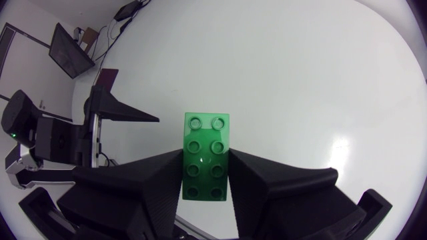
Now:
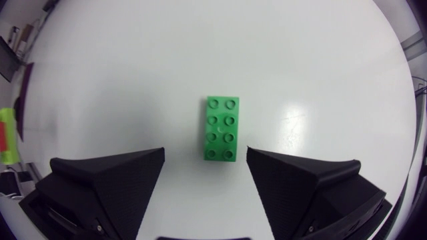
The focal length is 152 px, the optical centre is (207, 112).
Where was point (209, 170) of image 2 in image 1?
hidden
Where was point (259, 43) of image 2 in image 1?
[334, 103]
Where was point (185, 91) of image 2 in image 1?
[297, 128]
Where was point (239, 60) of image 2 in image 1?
[323, 114]
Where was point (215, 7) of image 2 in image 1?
[311, 75]
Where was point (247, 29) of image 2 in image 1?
[328, 93]
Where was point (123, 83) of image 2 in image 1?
[256, 118]
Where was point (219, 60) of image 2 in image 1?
[314, 113]
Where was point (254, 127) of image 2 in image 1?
[327, 151]
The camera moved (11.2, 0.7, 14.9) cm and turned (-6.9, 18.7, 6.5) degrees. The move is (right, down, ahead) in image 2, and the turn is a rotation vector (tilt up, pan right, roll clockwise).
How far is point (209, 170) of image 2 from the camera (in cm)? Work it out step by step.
Match in image 1: hidden, so can't triangulate
Depth ≈ 15.8 cm
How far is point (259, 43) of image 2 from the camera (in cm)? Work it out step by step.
Match in image 1: (334, 103)
Lens distortion: too large to triangulate
Depth ≈ 16.7 cm
